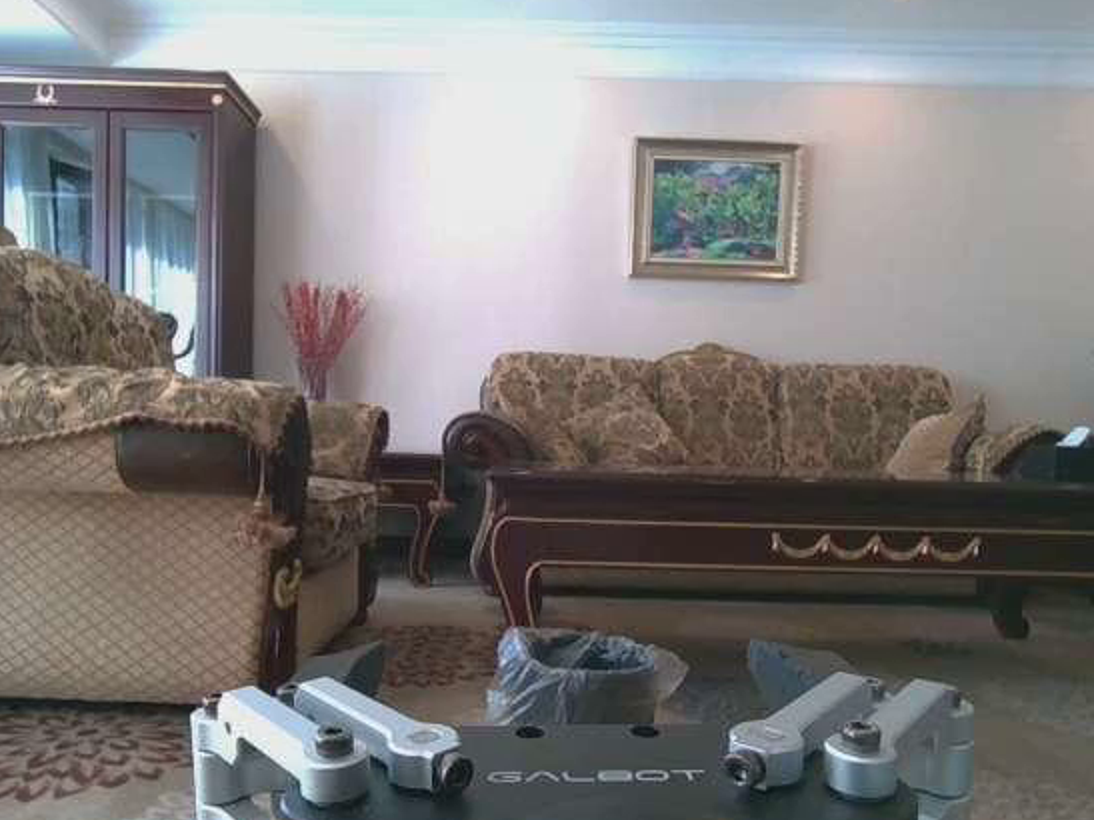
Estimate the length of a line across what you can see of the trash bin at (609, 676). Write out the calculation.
Real span ~ 27.4 cm
Endpoints: (497, 676), (685, 676)
Span in the image = 685 - 497 = 188 px
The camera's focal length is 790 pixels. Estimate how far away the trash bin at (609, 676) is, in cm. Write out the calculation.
Distance = focal length * real span / span in the image = 790 * 27.4 / 188 = 115.1 cm
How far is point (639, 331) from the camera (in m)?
3.653
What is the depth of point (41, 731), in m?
1.421
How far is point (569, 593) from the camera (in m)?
2.814
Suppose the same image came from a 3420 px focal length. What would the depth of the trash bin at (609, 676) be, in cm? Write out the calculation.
Distance = focal length * real span / span in the image = 3420 * 27.4 / 188 = 498.4 cm
